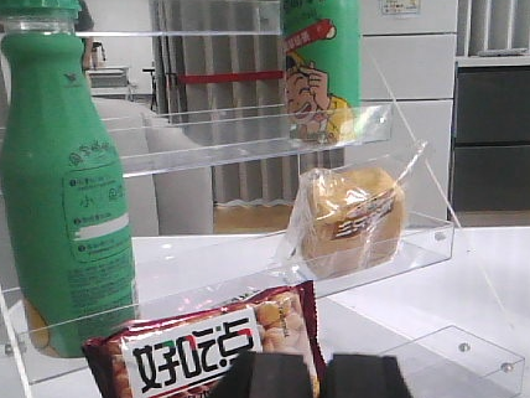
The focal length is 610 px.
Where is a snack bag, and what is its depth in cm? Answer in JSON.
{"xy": [348, 217], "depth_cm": 41.9}
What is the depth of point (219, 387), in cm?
10.1
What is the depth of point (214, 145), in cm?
44.5
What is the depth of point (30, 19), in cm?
30.6
